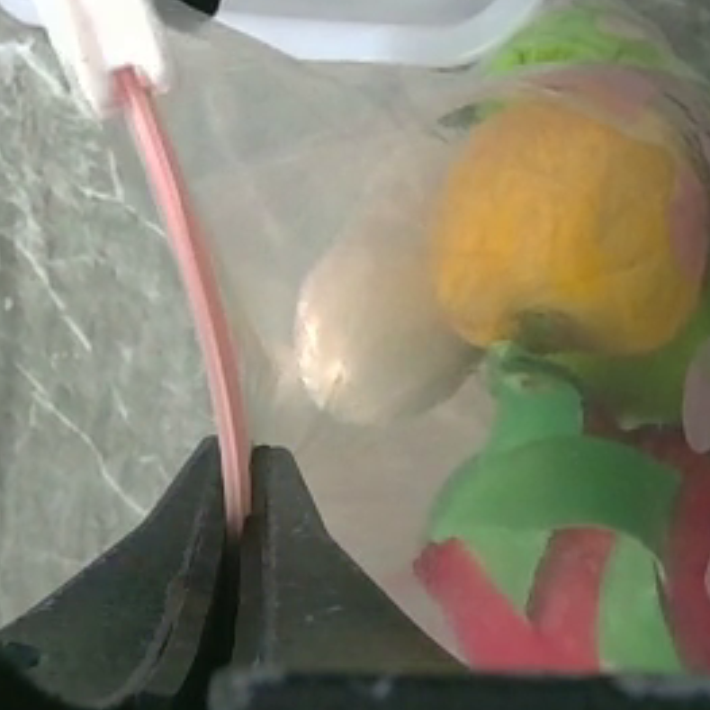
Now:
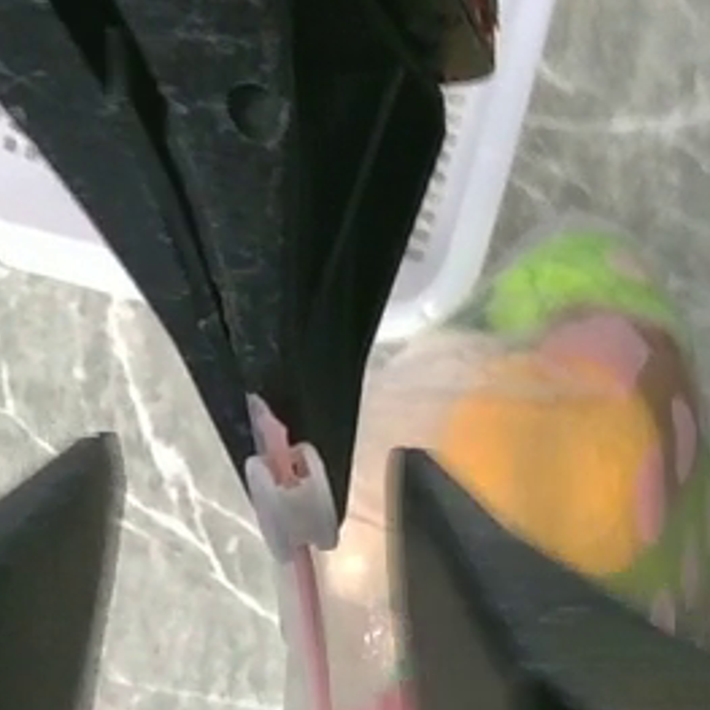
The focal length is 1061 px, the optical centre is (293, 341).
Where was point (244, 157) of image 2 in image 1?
moved
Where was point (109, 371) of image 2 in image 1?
[208, 145]
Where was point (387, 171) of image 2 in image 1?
moved
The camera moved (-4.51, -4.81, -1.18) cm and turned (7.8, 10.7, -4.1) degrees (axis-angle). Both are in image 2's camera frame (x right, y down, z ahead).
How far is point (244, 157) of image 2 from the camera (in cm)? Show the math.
Same point in image 1: it moved, so can't triangulate
Estimated depth ≈ 14.0 cm
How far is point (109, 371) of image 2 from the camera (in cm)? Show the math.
Same point in image 1: (208, 145)
Lens distortion: small
With the camera's turn undone = (208, 145) rotated by (-7.8, -10.7, 4.1) degrees = (16, 275)
Parallax in y = 275 − 371 = -96 px
Pixels from centre = 275 − 341 = -66 px
Depth = (focal length × move down − pixels from centre × move ahead) ÷ parallax = (1061 × (-4.81) − (-66) × (-1.18)) ÷ (-96) = (-5103.41 − 77.88) ÷ (-96) = -5181.29 ÷ (-96) = 54.0 cm
